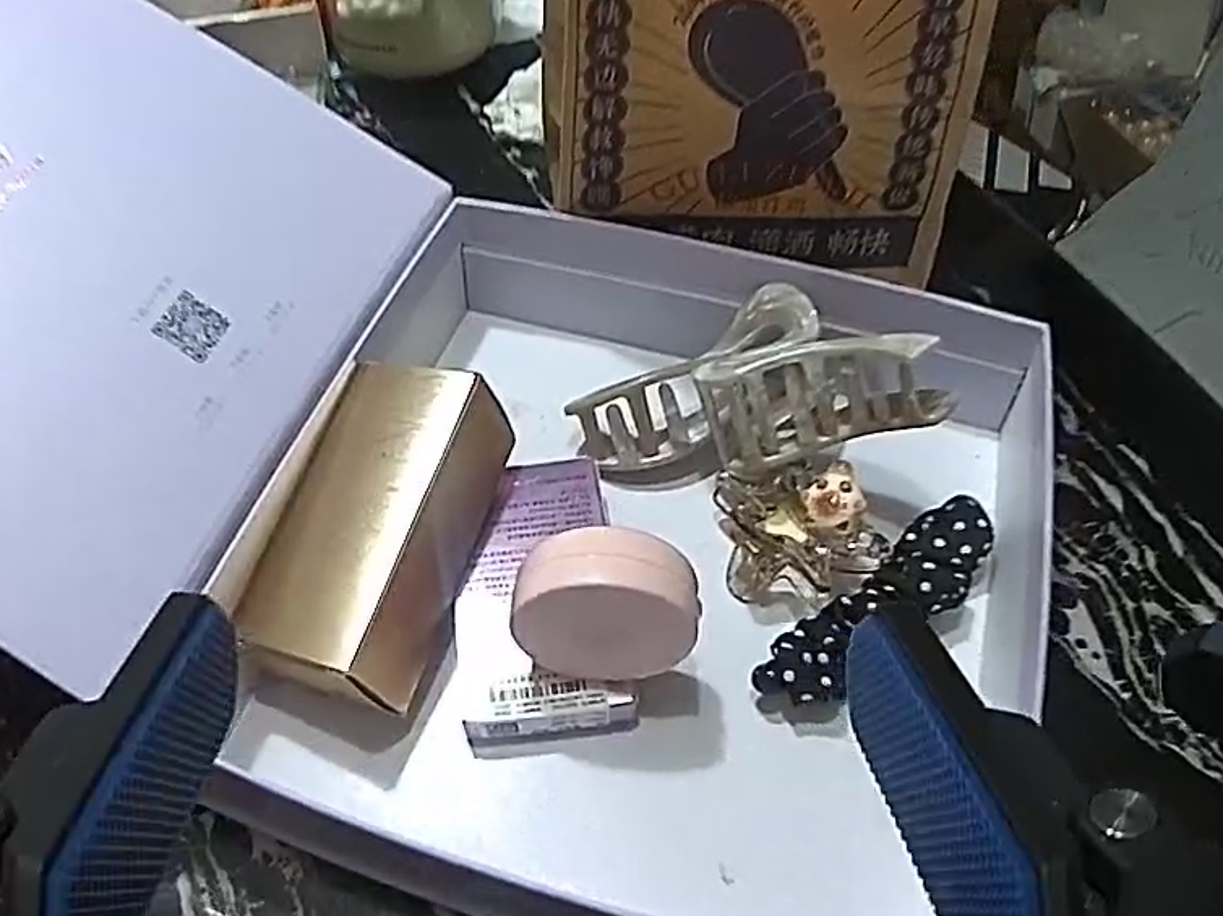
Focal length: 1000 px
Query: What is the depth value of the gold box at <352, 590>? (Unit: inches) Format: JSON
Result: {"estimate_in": 10.3}
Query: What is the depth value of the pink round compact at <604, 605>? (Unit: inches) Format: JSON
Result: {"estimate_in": 9.8}
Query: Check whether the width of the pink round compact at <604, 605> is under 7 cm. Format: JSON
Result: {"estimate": true}
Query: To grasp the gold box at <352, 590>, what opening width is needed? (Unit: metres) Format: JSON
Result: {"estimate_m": 0.056}
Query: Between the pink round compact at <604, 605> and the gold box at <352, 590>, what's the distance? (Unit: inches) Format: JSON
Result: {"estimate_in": 2.7}
